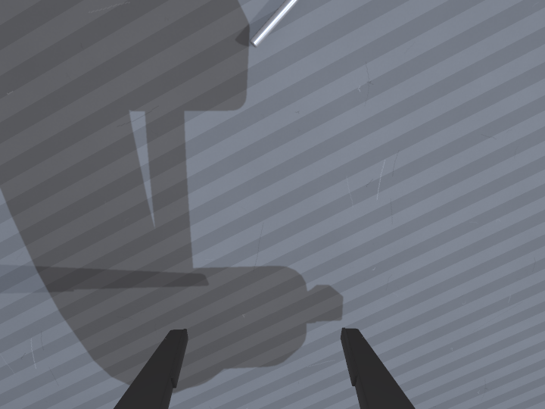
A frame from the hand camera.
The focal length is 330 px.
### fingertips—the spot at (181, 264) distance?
5 centimeters

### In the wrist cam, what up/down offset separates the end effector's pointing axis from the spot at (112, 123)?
8 centimeters up

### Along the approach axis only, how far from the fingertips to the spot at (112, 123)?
4 centimeters

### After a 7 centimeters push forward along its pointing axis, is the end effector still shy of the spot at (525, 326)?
no

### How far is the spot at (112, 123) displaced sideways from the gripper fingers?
6 centimeters left

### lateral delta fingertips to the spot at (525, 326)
15 centimeters right

